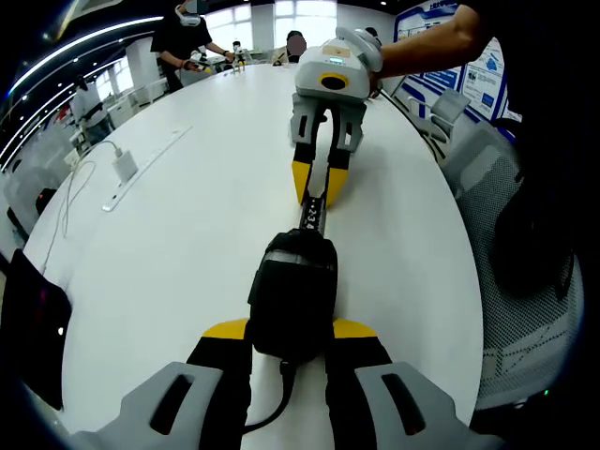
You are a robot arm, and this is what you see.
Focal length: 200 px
Depth of the spot at pixel [227, 107] from the viewer?
Answer:
50.2 centimetres
Is the spot at pixel [218, 189] or the spot at pixel [345, 127] the nearer one?
Answer:
the spot at pixel [345, 127]
Tell me the distance from the camera to the spot at pixel [202, 94].
Answer:
67.9 centimetres
